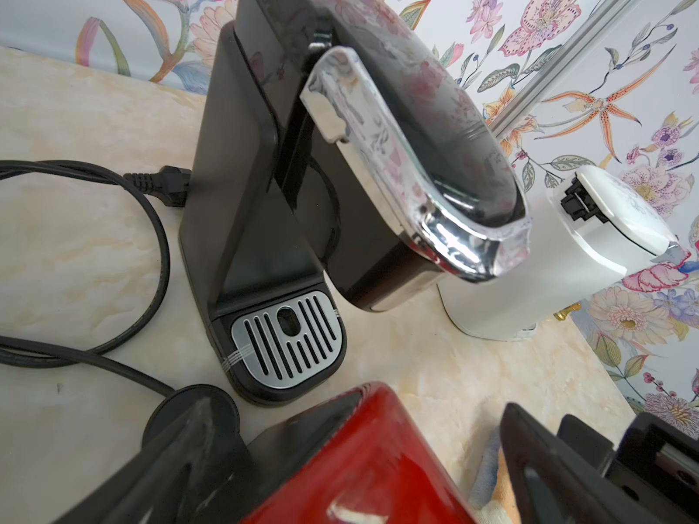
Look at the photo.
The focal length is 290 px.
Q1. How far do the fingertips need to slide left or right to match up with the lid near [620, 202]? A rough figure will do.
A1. Right: 26 centimeters.

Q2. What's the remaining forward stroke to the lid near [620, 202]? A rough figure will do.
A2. 22 centimeters.

